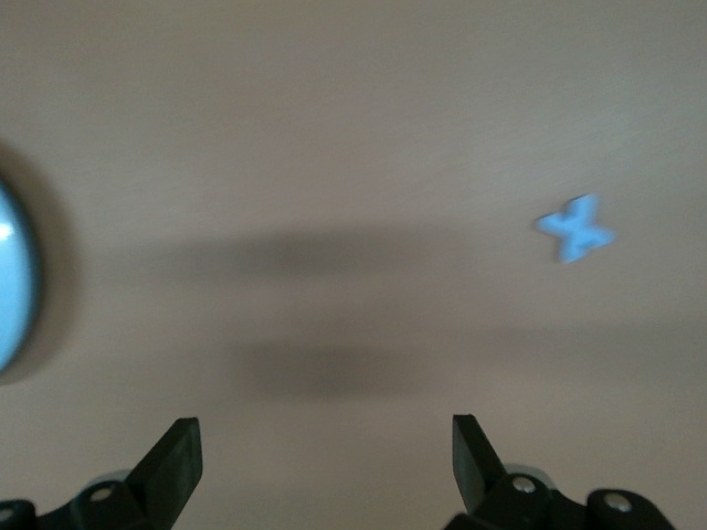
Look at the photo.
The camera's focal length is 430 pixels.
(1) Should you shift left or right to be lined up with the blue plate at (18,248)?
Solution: Left.
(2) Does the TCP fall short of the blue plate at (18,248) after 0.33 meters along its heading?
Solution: No.
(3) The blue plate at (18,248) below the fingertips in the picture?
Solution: No.
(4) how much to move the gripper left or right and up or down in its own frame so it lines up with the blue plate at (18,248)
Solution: Left by 0.226 meters, up by 0.056 meters.
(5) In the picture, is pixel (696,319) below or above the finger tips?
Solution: Above.
